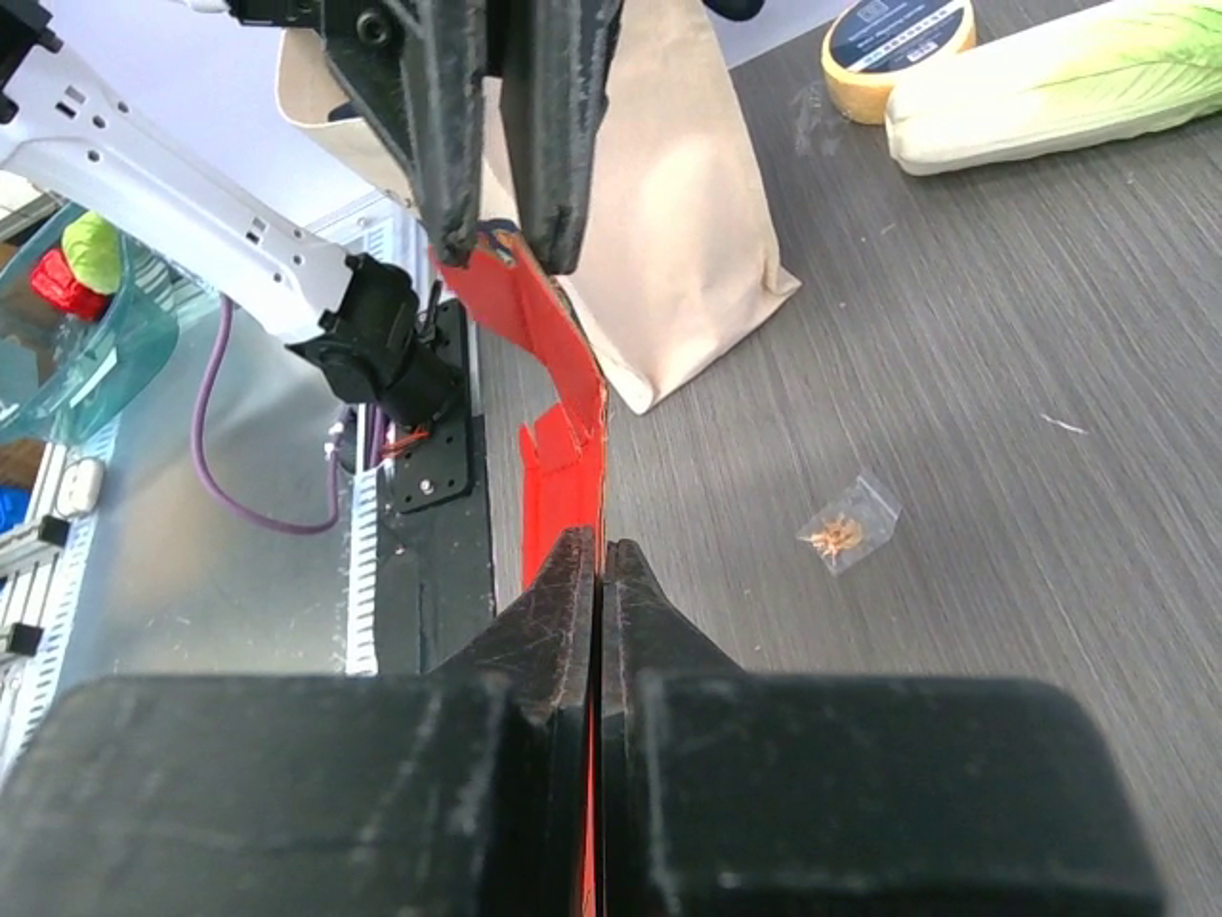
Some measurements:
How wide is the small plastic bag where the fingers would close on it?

3.7 centimeters or so.

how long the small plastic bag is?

Around 5.6 centimeters, longest side.

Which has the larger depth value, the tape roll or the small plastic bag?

The tape roll, by depth.

